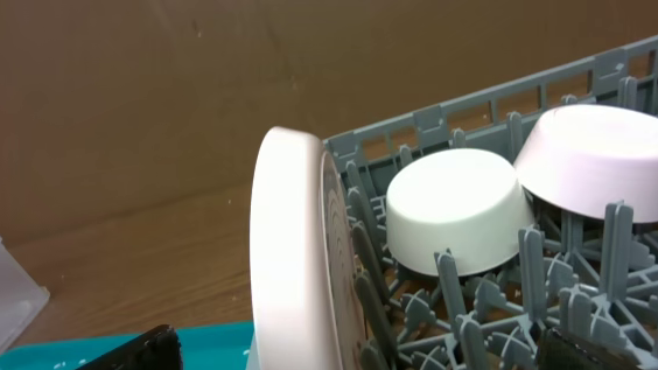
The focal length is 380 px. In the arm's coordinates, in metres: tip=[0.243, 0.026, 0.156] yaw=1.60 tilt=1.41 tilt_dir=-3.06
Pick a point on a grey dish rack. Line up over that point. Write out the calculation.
Grey dish rack: pixel (608, 279)
Spot straight below the gripper: below the image
Gap right in the image ~ 0.127 m
Gap up in the image ~ 0.121 m
Image right, in the arm's axes = (cos(yaw), sin(yaw)) = (cos(1.60), sin(1.60)) = (-0.029, 1.000)
Image up, in the arm's axes = (-sin(yaw), cos(yaw)) = (-1.000, -0.029)
Move = gap right * image right + gap up * image up = 0.127 * (-0.029, 1.000) + 0.121 * (-1.000, -0.029) = (-0.125, 0.123) m
Target = tip + move = (0.243, 0.026) + (-0.125, 0.123) = (0.118, 0.149) m
Length of the move = sqrt((-0.125)**2 + 0.123**2) = 0.175 m
Lined up to begin with (within 0.02 m)? 0.175 >= 0.02, so no
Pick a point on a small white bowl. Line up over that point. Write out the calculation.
Small white bowl: pixel (604, 155)
Spot straight below the gripper: below the image
Gap right in the image ~ 0.143 m
Gap up in the image ~ 0.166 m
Image right, in the arm's axes = (cos(yaw), sin(yaw)) = (cos(1.60), sin(1.60)) = (-0.029, 1.000)
Image up, in the arm's axes = (-sin(yaw), cos(yaw)) = (-1.000, -0.029)
Move = gap right * image right + gap up * image up = 0.143 * (-0.029, 1.000) + 0.166 * (-1.000, -0.029) = (-0.170, 0.138) m
Target = tip + move = (0.243, 0.026) + (-0.170, 0.138) = (0.073, 0.164) m
Length of the move = sqrt((-0.170)**2 + 0.138**2) = 0.219 m
Lined up to begin with (within 0.02 m)? 0.219 >= 0.02, so no
